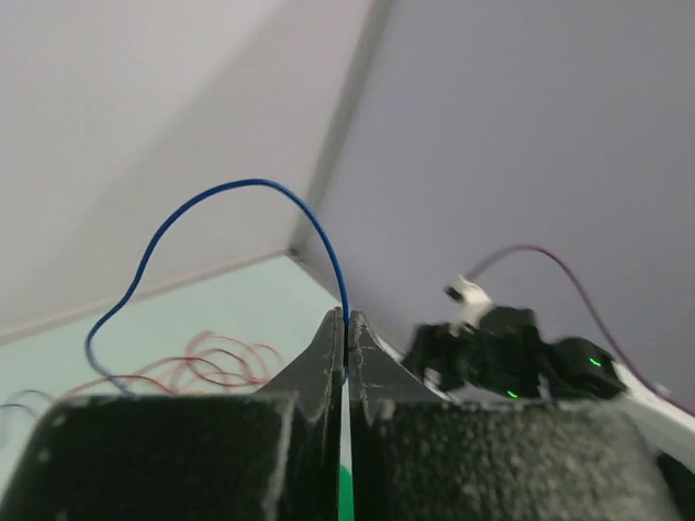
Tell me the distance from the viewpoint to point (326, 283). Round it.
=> 1.21 m
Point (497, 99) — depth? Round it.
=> 0.83 m
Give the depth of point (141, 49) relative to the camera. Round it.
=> 0.63 m
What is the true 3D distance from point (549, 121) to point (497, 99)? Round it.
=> 0.11 m
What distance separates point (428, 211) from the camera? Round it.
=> 0.98 m
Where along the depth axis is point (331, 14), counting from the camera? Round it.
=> 0.86 m
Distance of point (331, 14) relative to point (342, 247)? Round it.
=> 0.55 m
